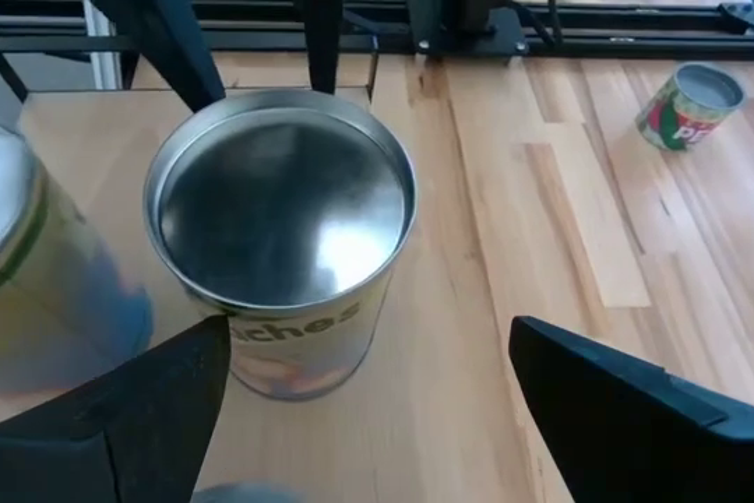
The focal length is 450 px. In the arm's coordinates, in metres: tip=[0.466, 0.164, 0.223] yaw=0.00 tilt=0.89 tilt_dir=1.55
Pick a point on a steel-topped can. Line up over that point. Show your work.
Steel-topped can: at (282, 239)
Where the gripper would land: (342, 454)
Error right in the image: about -0.022 m
Error up in the image: about 0.015 m
Image right, in the arm's axes = (cos(yaw), sin(yaw)) = (cos(0.00), sin(0.00)) = (1.000, 0.000)
Image up, in the arm's axes = (-sin(yaw), cos(yaw)) = (0.000, 1.000)
Move = error right * image right + error up * image up = -0.022 * (1.000, 0.000) + 0.015 * (0.000, 1.000) = (-0.022, 0.015) m
New position = tip + move = (0.466, 0.164) + (-0.022, 0.015) = (0.444, 0.179) m
Length of the move = sqrt((-0.022)^2 + 0.015^2) = 0.027 m
Already lined up (within 0.02 m)? 0.027 >= 0.02, so no
